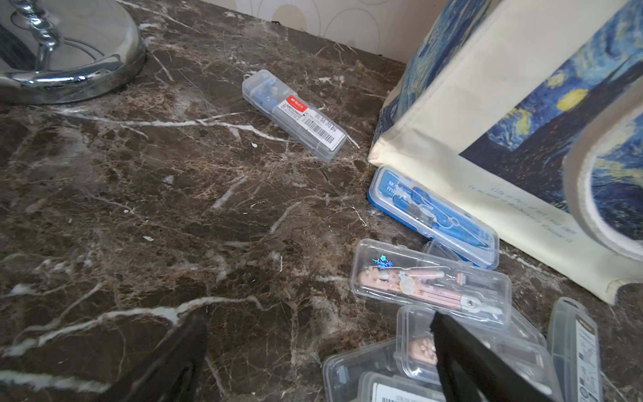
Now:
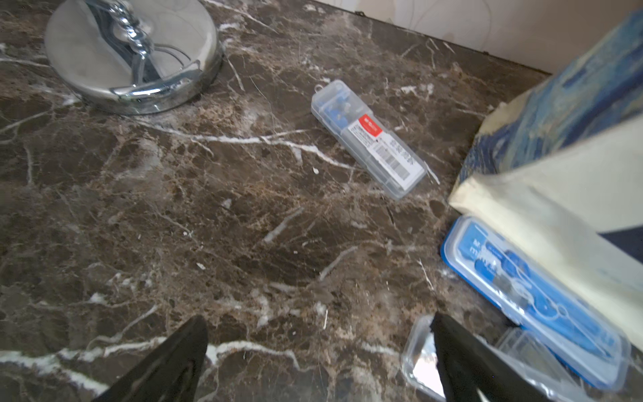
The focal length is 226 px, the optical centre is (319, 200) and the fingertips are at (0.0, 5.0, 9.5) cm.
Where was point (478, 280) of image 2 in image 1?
[397, 210]
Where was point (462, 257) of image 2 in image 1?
[382, 195]
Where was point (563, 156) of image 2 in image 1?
[425, 97]
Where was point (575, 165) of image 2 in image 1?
[434, 103]
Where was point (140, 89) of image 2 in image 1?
[46, 76]
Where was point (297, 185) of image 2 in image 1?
[238, 158]
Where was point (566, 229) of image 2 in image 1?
[444, 160]
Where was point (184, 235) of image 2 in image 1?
[125, 212]
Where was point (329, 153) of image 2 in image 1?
[265, 130]
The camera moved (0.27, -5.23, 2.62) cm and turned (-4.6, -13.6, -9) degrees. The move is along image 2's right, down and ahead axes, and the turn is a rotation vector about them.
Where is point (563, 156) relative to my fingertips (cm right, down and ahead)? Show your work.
Same point in image 1: (425, 97)
Lens distortion: small, but non-square pixels can throw off triangulation
Depth by eye: about 12.9 cm
Right of the camera = (x - centre x) * depth / focal length = (563 - 319) * 12.9 / 226 = 13.9 cm
Down from the camera = (y - centre y) * depth / focal length = (156 - 200) * 12.9 / 226 = -2.5 cm
Offset = (right, down, depth) - fingertips = (13.9, -2.5, 12.9) - (0.0, 5.0, 9.5) = (13.9, -7.5, 3.4) cm
Would the fingertips close on that exact spot? no
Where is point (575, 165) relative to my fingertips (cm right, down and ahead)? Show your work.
Same point in image 1: (434, 103)
Lens distortion: small, but non-square pixels can throw off triangulation
Depth by eye: about 13.0 cm
Right of the camera = (x - centre x) * depth / focal length = (575 - 319) * 13.0 / 226 = 14.7 cm
Down from the camera = (y - centre y) * depth / focal length = (165 - 200) * 13.0 / 226 = -2.0 cm
Offset = (right, down, depth) - fingertips = (14.7, -2.0, 13.0) - (0.0, 5.0, 9.5) = (14.7, -7.0, 3.5) cm
Would the fingertips close on that exact spot? no
